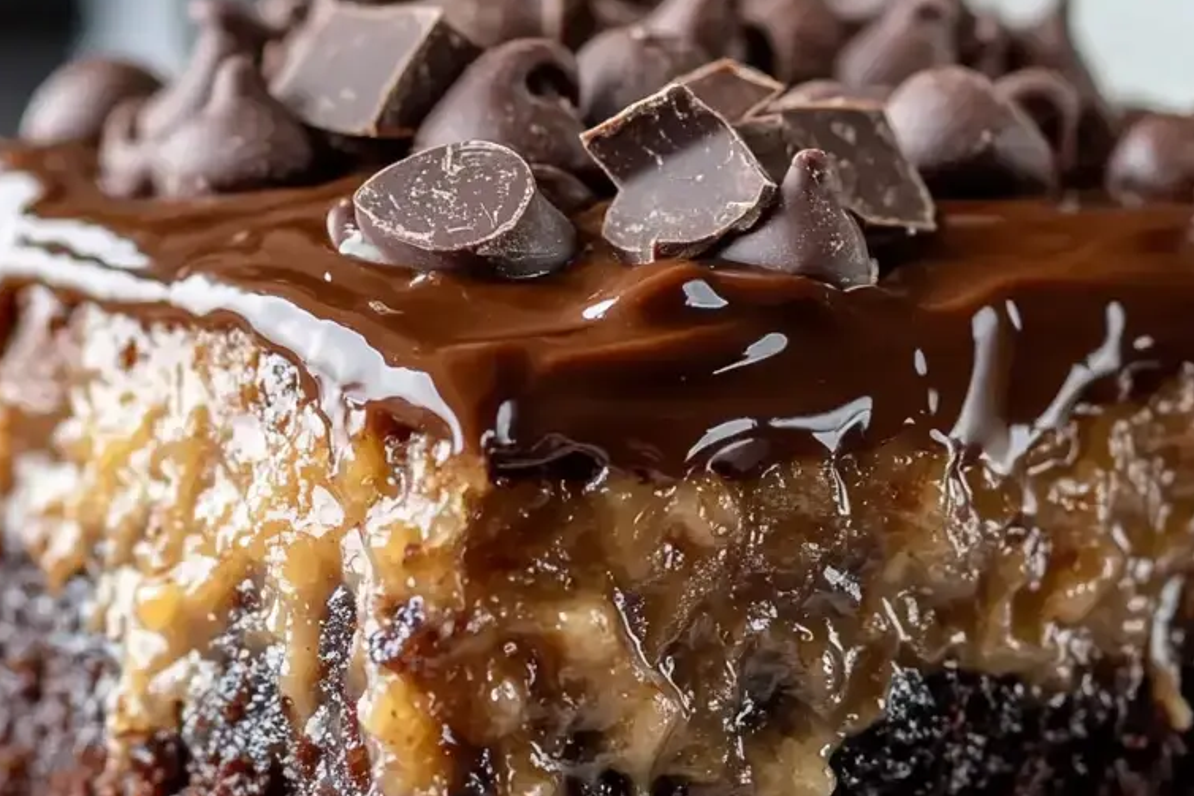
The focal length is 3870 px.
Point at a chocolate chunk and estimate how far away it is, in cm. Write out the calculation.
Pixel: (463, 212)
Edge pixels: (353, 197), (575, 231)
Size in the image = sqrt((575 - 353)**2 + (231 - 197)**2) = 225 px
Real size ~ 1.4 cm
Distance = focal length * real size / size in the image = 3870 * 1.4 / 225 = 24.1 cm
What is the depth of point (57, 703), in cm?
28.1
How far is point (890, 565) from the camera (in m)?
0.250
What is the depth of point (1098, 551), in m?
0.257
